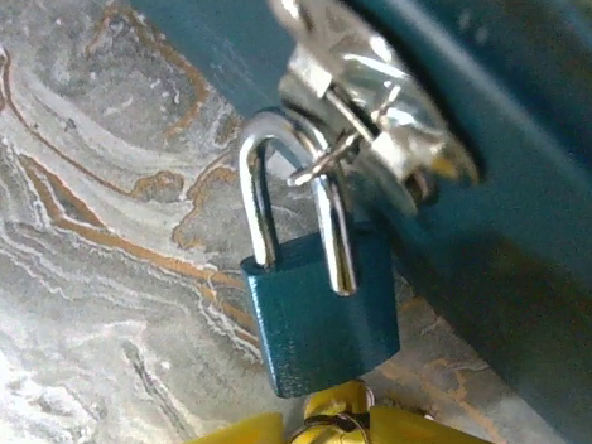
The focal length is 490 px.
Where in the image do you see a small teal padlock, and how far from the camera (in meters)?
[321, 317], 0.076 meters

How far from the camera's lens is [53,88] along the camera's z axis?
0.341ft

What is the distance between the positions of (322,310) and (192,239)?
0.036 metres

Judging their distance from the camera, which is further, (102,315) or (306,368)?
(102,315)

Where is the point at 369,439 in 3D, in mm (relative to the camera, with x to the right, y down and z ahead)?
(12, 36, 80)

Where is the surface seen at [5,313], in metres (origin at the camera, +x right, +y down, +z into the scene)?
(-0.056, 0.018, 0.097)

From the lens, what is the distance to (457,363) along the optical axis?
0.319 ft

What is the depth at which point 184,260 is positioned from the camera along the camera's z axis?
9.9 cm

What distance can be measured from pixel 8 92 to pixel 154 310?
5.4 centimetres

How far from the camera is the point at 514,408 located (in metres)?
0.096

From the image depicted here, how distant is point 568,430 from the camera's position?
0.286 feet

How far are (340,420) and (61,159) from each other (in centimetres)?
7.4

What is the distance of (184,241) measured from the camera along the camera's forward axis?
0.328ft

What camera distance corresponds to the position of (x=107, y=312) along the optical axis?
0.098 meters

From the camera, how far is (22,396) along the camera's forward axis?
9.5 cm

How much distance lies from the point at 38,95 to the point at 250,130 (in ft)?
0.201

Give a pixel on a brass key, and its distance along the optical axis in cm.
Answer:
(340, 404), 8.5 cm
